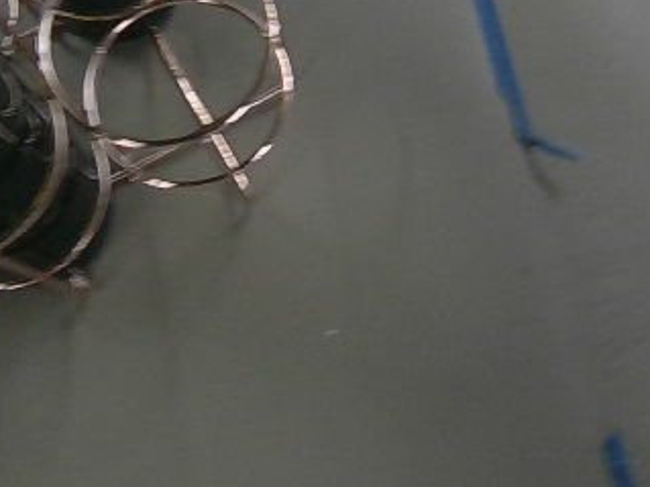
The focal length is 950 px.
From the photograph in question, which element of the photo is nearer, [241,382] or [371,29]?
[241,382]

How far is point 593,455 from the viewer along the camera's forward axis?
1.374 feet

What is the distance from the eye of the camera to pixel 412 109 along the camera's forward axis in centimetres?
45.1

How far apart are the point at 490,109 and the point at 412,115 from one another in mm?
37

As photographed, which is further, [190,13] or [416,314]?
[190,13]

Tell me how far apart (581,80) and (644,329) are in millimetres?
119

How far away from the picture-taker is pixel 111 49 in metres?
0.461

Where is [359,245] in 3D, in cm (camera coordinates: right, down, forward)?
(1.6, 0.1, 43.9)

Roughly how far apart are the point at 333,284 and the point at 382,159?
63 millimetres

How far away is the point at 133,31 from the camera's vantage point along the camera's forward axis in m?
0.461

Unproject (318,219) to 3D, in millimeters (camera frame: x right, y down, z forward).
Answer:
(-3, -12, 442)

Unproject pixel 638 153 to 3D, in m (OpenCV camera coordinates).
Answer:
(0.146, -0.042, 0.444)

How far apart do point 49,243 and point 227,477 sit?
0.128 m

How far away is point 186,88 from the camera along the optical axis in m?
0.455

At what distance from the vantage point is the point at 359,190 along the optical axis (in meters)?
0.444

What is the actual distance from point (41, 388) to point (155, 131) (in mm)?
129

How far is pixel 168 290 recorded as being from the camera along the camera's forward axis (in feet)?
1.435

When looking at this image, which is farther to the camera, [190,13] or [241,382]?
[190,13]

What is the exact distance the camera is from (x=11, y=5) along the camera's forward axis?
0.463m

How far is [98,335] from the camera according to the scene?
43.4 centimetres

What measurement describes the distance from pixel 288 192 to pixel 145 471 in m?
0.139
